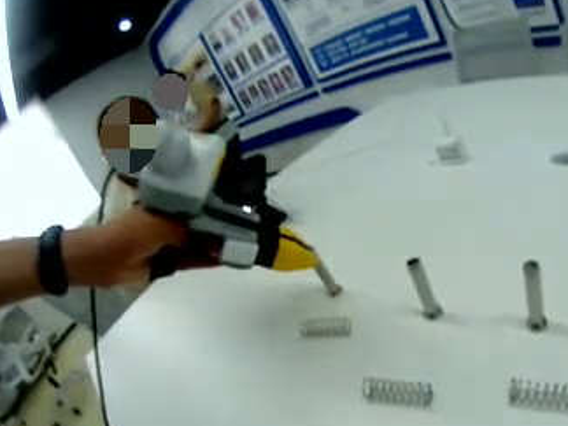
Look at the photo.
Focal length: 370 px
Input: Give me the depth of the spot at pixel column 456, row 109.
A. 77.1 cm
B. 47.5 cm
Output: A
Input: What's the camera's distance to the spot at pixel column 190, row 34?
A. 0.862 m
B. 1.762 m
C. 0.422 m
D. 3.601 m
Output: D
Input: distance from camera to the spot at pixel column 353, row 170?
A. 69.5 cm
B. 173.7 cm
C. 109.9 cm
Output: A
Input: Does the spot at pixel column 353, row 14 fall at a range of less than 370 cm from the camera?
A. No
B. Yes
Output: B
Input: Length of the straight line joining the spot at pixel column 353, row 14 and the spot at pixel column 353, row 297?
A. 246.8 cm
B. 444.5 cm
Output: A
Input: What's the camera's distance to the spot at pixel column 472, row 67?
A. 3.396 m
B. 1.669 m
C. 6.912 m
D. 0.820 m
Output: B
